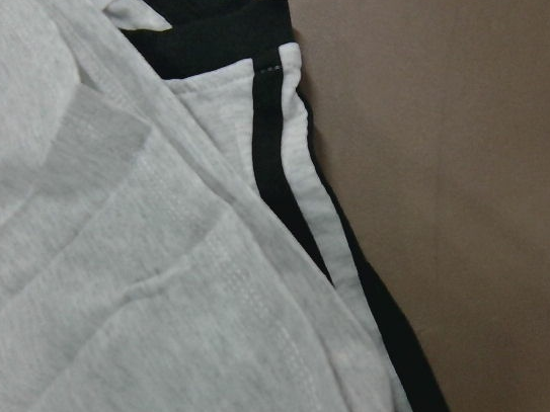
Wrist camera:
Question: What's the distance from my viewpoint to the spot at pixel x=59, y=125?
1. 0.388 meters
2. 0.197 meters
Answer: 2. 0.197 meters

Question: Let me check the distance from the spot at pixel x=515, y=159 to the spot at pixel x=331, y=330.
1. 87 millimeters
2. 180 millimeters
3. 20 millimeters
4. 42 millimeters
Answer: 1. 87 millimeters

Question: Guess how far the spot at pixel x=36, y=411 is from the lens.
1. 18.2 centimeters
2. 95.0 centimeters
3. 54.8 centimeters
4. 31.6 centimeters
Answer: 1. 18.2 centimeters

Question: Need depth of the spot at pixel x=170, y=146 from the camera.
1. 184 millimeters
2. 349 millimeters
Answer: 1. 184 millimeters

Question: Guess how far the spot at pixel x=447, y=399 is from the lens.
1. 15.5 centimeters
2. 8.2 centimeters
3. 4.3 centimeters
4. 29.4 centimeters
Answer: 1. 15.5 centimeters

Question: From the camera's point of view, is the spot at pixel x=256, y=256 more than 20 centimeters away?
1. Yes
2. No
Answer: 2. No

